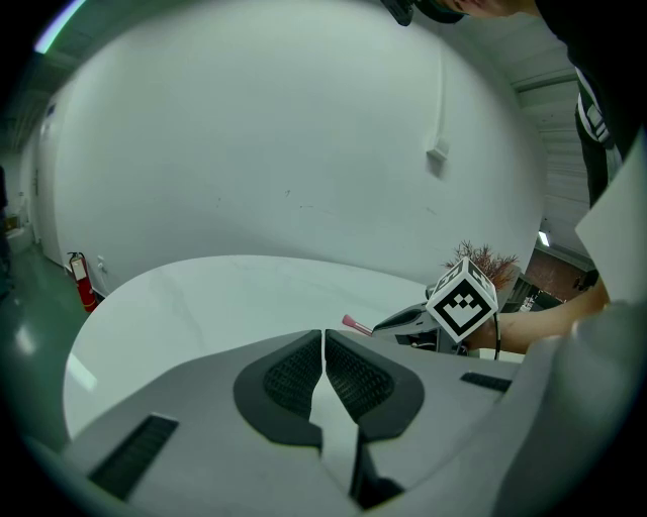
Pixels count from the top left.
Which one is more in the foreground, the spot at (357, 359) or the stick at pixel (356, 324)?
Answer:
spot at (357, 359)
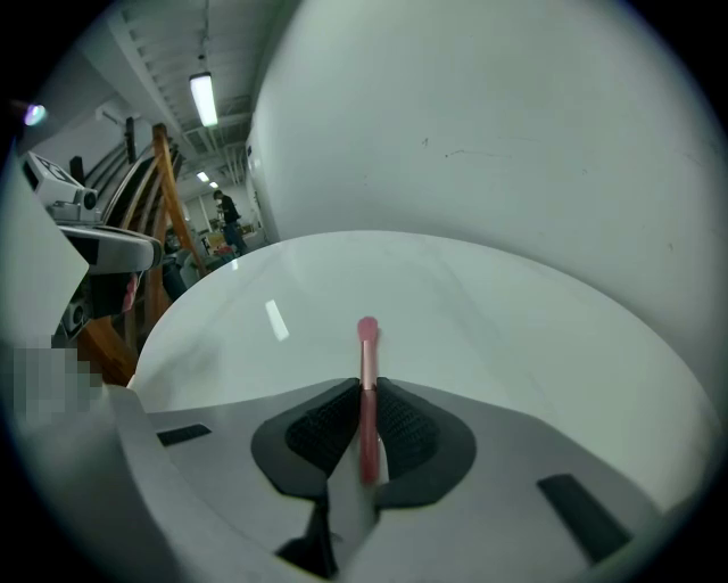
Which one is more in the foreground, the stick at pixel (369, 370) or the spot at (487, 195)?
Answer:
stick at pixel (369, 370)
